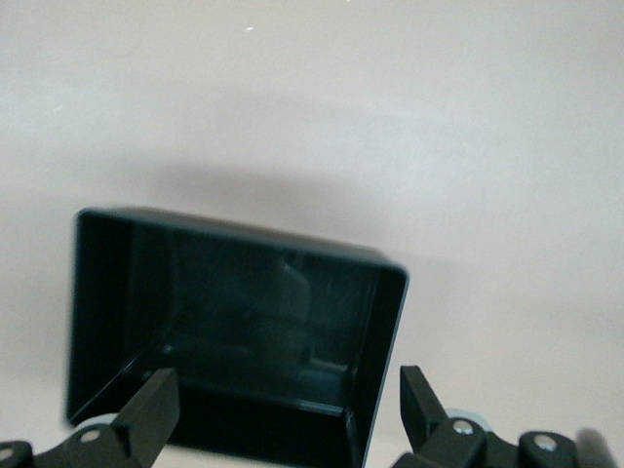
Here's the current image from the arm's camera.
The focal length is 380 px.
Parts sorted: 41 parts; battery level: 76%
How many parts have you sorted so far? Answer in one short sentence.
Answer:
I have sorted 41 parts so far.
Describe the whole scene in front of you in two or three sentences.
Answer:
A dark, open rectangular bin with a glossy interior sits on a plain pale surface. Two black gripper fingers reach in from the bottom edge, one of them overlapping the bin's lower left part. The rest of the surface is mostly bare.
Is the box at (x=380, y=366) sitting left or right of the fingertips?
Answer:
Right
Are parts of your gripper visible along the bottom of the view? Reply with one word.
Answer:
Yes
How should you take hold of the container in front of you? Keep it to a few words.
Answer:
Pinch one wall by its rim.
